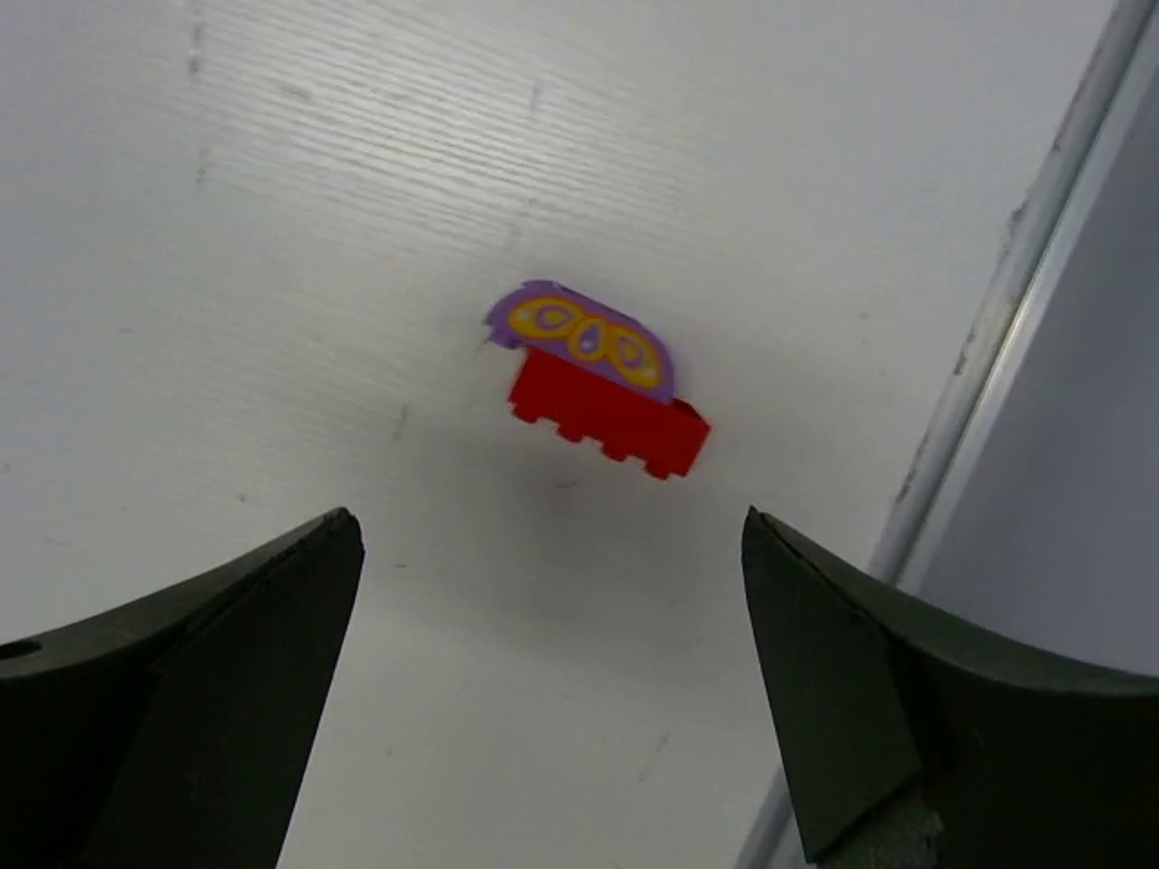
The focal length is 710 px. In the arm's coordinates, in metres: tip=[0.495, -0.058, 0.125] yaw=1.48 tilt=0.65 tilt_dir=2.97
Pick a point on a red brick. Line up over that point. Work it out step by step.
Red brick: at (607, 419)
Going straight down, the gripper lands at: (544, 419)
Error right in the picture: about 0.019 m
Error up in the picture: about 0.007 m
Picture right, in the arm's axes = (cos(yaw), sin(yaw)) = (cos(1.48), sin(1.48)) = (0.091, 0.996)
Picture up, in the arm's axes = (-sin(yaw), cos(yaw)) = (-0.996, 0.091)
Move = error right * picture right + error up * picture up = 0.019 * (0.091, 0.996) + 0.007 * (-0.996, 0.091) = (-0.005, 0.020) m
Goal = tip + move = (0.495, -0.058) + (-0.005, 0.020) = (0.490, -0.038) m
Distance to move = sqrt((-0.005)^2 + 0.020^2) = 0.021 m
Lined up before the move (within 0.02 m)? 0.021 >= 0.02, so no
